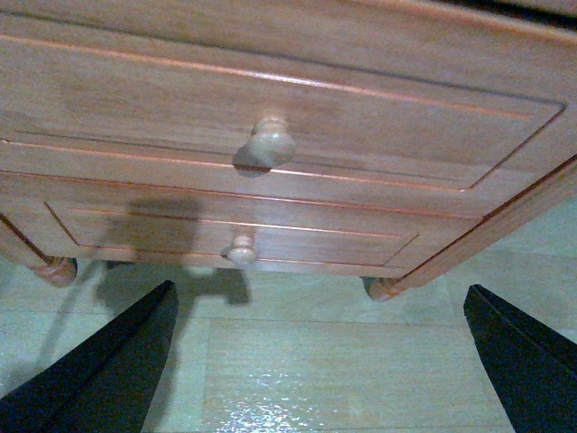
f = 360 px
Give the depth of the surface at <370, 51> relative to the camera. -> 13.7 cm
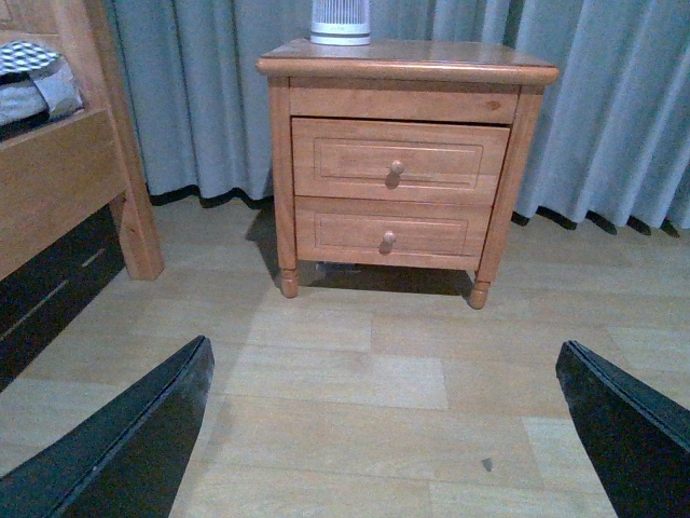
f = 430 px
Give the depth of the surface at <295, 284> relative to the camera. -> 91.4 cm
